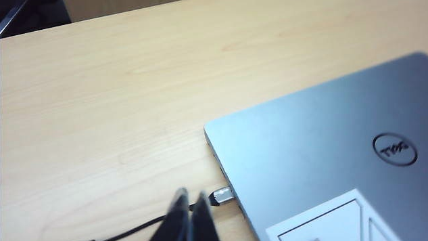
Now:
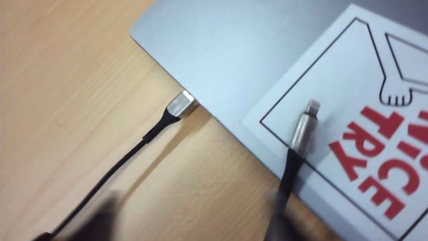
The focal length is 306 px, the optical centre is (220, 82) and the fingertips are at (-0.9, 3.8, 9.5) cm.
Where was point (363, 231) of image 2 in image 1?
out of view
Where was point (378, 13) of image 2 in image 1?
[369, 203]
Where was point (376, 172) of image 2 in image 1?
out of view
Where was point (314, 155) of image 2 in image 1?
out of view
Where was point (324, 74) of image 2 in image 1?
[327, 226]
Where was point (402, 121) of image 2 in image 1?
out of view
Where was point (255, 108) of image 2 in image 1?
[276, 225]
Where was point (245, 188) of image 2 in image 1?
out of view
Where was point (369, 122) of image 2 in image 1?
out of view
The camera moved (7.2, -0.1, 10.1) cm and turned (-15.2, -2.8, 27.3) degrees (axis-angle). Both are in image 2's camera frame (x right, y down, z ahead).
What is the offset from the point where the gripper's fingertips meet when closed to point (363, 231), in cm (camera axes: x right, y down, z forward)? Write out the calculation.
In image 1: out of view, so can't triangulate
Estimated depth ~ 12.1 cm
Right of the camera = (x - centre x) * depth / focal length = (363 - 220) * 12.1 / 306 = 5.7 cm
Down from the camera = (y - centre y) * depth / focal length = (231 - 82) * 12.1 / 306 = 5.9 cm
Offset = (right, down, depth) - fingertips = (5.7, 5.9, 12.1) - (-0.9, 3.8, 9.5) = (6.6, 2.1, 2.6) cm
Between the fingers? no
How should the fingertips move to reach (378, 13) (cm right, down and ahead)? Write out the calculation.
In image 1: (369, 203)
Lens distortion: small
Without the rotation = (369, 203) rotated by (15.2, 2.8, -27.3) degrees = (402, 39)
Shift in y = 39 - 13 = 26 px
Pixels from centre = 39 - 82 = -43 px
Depth = (focal length * move down - pixels from centre * move ahead) / shift = (306 * (-0.1) - (-43) * 10.1) / 26 = (-30.6 - (-434.3)) / 26 = 403.7 / 26 = 15.5 cm
Right of the camera = (x - centre x) * depth / focal length = (378 - 220) * 15.5 / 306 = 8.0 cm
Down from the camera = (y - centre y) * depth / focal length = (13 - 82) * 15.5 / 306 = -3.5 cm
Offset = (right, down, depth) - fingertips = (8.0, -3.5, 15.5) - (-0.9, 3.8, 9.5) = (8.9, -7.3, 6.0) cm
Between the fingers? no
